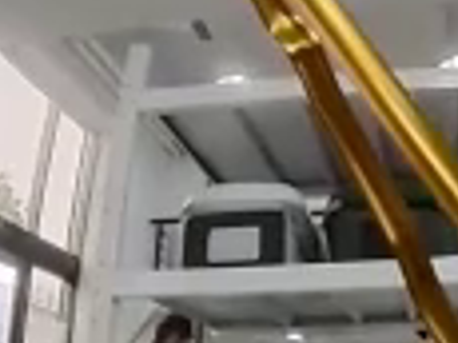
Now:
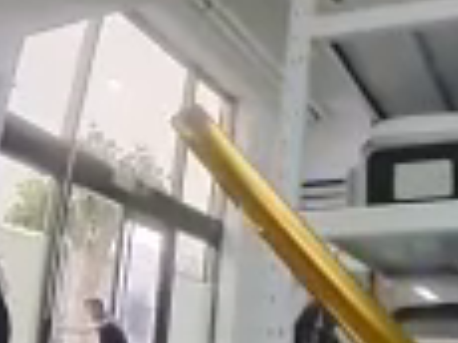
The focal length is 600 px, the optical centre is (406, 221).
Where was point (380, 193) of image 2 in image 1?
[194, 257]
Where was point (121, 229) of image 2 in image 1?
out of view
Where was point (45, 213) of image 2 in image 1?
out of view
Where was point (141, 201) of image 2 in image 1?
out of view
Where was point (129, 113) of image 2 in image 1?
out of view
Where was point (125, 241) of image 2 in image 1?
out of view
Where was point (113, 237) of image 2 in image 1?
out of view
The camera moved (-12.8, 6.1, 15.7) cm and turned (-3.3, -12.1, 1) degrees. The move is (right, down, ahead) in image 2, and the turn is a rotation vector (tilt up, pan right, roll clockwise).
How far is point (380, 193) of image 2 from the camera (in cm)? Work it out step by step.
In image 1: (194, 257)
Lens distortion: too large to triangulate
Estimated depth ~ 117.1 cm
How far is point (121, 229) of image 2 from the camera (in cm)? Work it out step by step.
In image 1: out of view, so can't triangulate
Estimated depth ~ 475.4 cm
